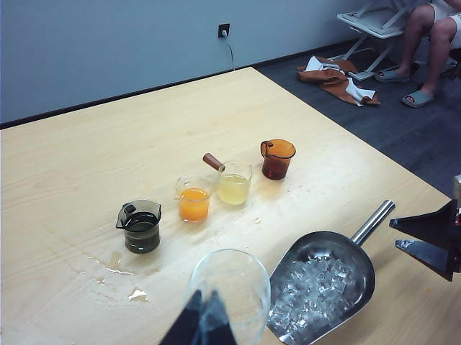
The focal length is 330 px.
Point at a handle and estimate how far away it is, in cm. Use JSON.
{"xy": [361, 236], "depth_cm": 49.1}
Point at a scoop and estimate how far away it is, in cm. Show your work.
Location: (325, 244)
Opposite edges: (309, 233), (360, 309)
Apparent span = √((360 − 309)² + (309 − 233)²) = 92 px
Real span ≈ 12.2 cm
Depth = focal length × real span ÷ apparent span = 330 × 12.2 ÷ 92 = 43.8 cm
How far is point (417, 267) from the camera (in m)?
0.54
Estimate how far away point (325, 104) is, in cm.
250.1
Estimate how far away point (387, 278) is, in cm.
51.7
